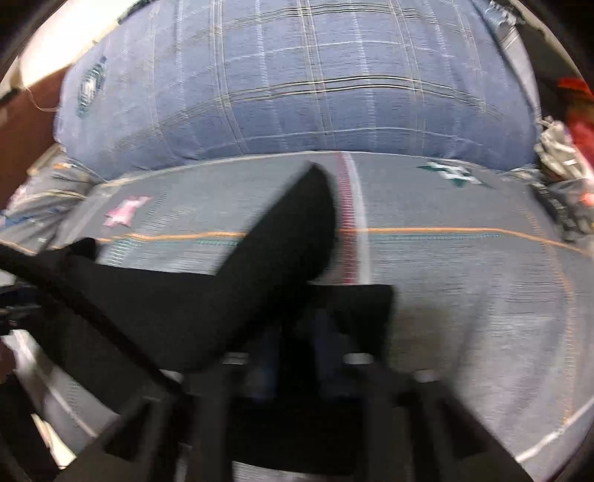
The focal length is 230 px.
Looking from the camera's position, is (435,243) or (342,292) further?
(435,243)

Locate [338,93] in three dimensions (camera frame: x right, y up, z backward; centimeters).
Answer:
(6.8, 24.5, -27.9)

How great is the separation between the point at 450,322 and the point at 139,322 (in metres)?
0.197

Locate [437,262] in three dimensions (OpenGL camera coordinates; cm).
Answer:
(10.2, -0.5, -13.9)

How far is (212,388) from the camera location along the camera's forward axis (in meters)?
0.061

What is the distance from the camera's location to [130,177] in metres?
0.396

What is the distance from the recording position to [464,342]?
10.1 centimetres

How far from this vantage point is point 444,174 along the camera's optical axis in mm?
226

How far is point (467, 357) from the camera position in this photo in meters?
0.095

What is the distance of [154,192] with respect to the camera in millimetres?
278

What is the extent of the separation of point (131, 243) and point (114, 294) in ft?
0.262

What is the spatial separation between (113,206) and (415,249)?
1.368 feet

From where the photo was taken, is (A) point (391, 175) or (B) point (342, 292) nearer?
(B) point (342, 292)

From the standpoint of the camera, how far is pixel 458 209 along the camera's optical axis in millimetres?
174

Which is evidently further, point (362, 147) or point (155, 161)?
point (155, 161)

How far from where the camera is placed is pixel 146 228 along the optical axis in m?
0.214

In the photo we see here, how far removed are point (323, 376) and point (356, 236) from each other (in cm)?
11.7

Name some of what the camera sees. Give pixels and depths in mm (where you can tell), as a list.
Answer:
- pants (282, 230)
- sheet (464, 260): 136 mm
